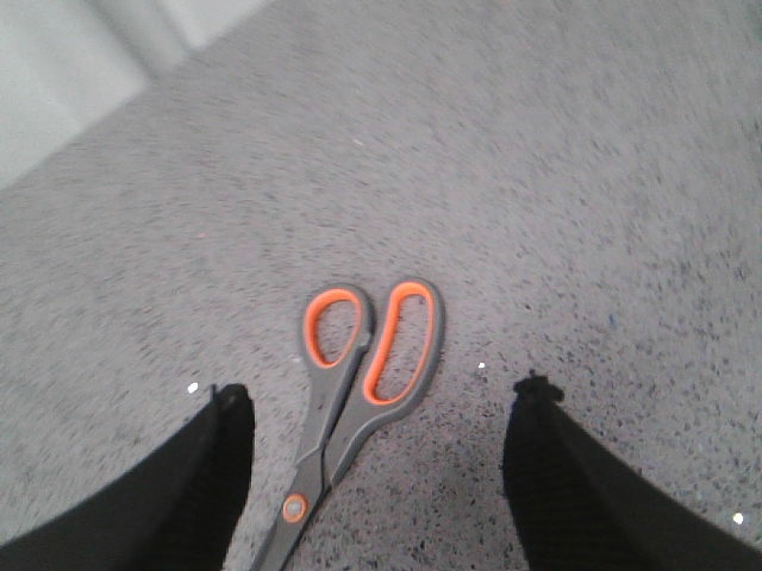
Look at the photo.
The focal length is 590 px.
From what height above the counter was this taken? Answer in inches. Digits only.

10.4

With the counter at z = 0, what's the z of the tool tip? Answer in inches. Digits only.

6.0

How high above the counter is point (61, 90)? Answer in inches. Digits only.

1.5

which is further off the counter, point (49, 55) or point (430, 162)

point (49, 55)

